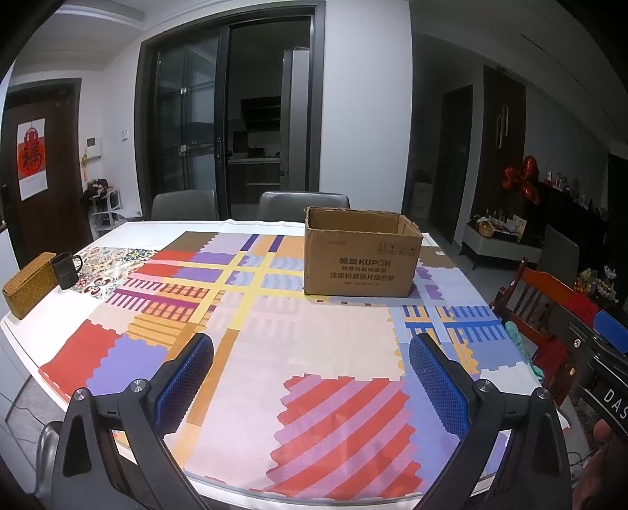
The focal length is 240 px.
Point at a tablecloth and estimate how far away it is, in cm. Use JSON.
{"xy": [322, 353], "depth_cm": 37.0}
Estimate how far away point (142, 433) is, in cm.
4.3
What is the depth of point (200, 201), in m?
1.01
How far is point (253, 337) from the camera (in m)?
0.39
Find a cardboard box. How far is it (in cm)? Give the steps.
Position in the image: (361, 259)
Edges: (303, 251), (419, 254)
Size in pixels = √((419 - 303)² + (254 - 251)²) = 116 px
Physical size ≈ 22.9 cm
Distance = focal length · physical size / size in pixels = 240 · 22.9 / 116 = 47.4 cm
